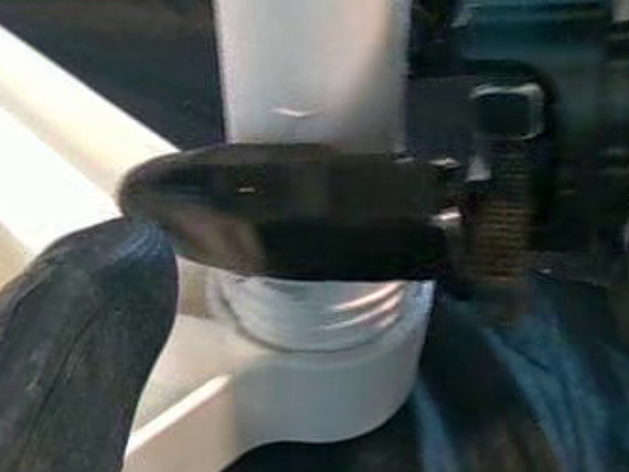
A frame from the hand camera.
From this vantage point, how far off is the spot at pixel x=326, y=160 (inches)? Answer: 5.5 inches.
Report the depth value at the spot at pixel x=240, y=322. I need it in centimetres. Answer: 18.4 centimetres.
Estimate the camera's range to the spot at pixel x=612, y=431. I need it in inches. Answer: 7.7 inches.
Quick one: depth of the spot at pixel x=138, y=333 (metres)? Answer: 0.088 metres.
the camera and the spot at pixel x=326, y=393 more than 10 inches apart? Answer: No.
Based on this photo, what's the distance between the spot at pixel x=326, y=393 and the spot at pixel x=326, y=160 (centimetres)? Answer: 6.7 centimetres.
